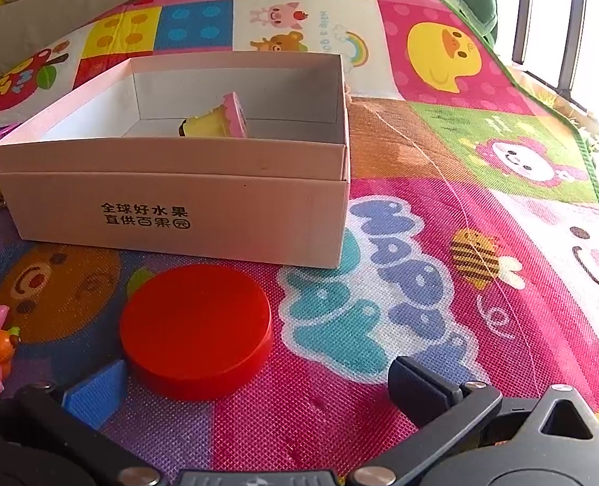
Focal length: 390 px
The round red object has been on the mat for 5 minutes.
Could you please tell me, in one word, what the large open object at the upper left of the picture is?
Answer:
Box
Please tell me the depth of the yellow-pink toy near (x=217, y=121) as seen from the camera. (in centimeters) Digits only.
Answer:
24.6
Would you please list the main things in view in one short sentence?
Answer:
There is an open pink box with a small yellow and pink object inside, a round red object, a colourful printed mat and a black gripper.
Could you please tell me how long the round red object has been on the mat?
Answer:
5 minutes
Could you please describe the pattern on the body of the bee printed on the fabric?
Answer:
Yellow and brown stripes
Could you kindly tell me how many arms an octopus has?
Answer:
An octopus has eight arms.
